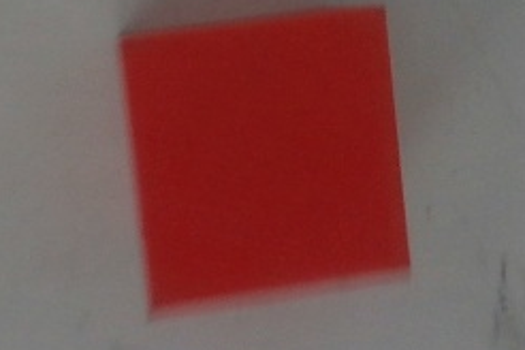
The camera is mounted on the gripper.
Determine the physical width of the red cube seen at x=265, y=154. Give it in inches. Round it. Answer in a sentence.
The span of the red cube seen at x=265, y=154 from edge to edge is 2 in.
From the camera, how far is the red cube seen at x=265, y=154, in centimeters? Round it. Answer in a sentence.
The distance between the lens and the red cube seen at x=265, y=154 is 18 cm.
